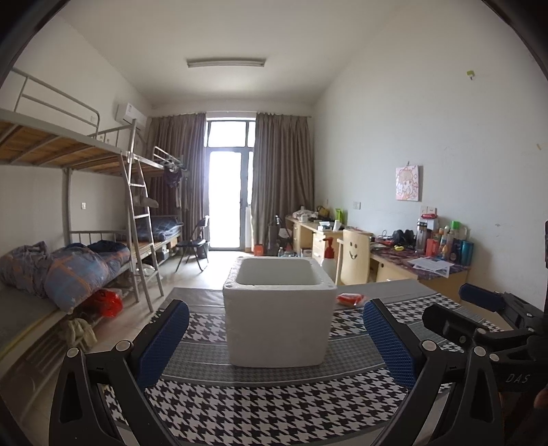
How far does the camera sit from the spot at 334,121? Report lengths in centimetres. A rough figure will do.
Maybe 285cm.
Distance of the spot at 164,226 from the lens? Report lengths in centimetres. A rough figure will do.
309cm, roughly.
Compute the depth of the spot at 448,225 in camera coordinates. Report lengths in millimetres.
Estimated at 1103mm.
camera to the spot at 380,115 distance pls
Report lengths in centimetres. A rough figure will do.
The depth is 175cm.
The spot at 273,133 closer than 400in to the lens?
yep
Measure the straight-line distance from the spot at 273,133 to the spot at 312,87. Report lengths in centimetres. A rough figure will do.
Looks like 117cm.
